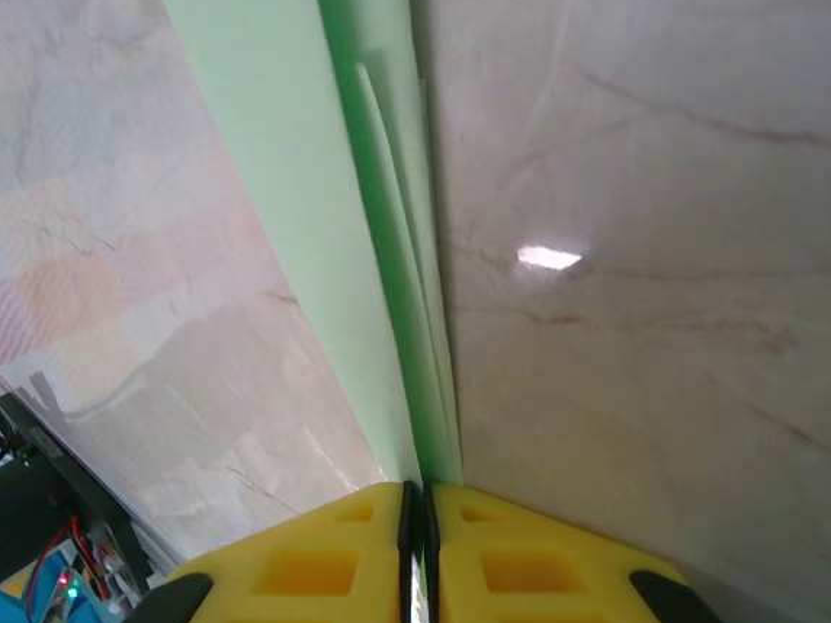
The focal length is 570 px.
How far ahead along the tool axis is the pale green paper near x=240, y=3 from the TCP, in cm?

Around 1.6 centimeters forward.

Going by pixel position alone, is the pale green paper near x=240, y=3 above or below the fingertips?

The pale green paper near x=240, y=3 appears above the fingertips in the picture.

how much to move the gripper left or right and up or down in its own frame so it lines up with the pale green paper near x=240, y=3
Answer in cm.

Move 2.4 centimeters left and 7.4 centimeters up.

